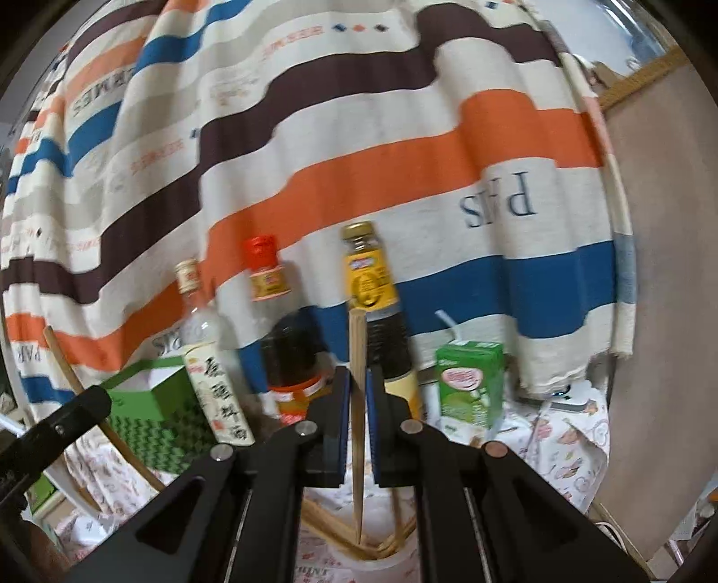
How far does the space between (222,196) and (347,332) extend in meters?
0.208

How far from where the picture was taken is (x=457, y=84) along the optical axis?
0.169 m

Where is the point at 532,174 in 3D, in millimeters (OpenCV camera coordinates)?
(131, -96, 158)

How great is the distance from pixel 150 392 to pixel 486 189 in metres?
0.400

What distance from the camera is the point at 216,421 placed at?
289mm

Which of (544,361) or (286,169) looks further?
(286,169)

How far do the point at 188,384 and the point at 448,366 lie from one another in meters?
0.315

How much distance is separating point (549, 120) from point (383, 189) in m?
0.191

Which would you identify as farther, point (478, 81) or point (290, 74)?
point (290, 74)

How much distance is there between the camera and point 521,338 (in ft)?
0.664

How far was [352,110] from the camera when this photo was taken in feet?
0.749

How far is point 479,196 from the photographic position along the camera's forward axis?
9.57 inches

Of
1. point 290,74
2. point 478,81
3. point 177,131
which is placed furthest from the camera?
point 177,131

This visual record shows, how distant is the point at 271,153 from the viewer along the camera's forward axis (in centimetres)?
27.3

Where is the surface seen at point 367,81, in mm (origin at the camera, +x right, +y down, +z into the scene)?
(11, -236, 223)

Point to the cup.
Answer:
(394, 560)

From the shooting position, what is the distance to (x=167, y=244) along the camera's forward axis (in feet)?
1.021

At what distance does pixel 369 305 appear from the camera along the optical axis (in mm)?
243
